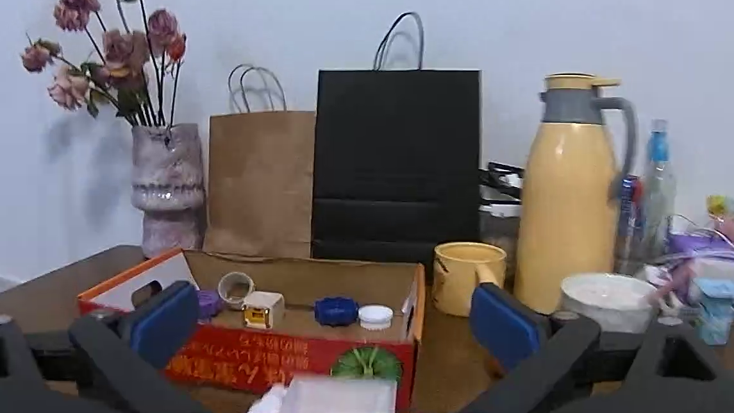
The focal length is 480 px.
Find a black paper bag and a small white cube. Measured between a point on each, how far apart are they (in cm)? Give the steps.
Black paper bag: pixel (396, 161), depth ≈ 71.3 cm
Small white cube: pixel (263, 308), depth ≈ 53.5 cm
Offset in the image plane ≈ 24.7 cm
Depth offset = 71.3 - 53.5 = 17.8 cm
Straight-line distance = √(offset in the image plane² + depth offset²) = √(24.7² + 17.8²) = 30.4 cm
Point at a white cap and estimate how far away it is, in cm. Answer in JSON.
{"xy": [375, 316], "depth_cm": 55.1}
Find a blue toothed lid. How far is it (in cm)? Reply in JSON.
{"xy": [335, 310], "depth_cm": 55.5}
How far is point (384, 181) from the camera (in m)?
0.72
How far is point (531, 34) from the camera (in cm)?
76.1
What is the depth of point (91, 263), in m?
0.77
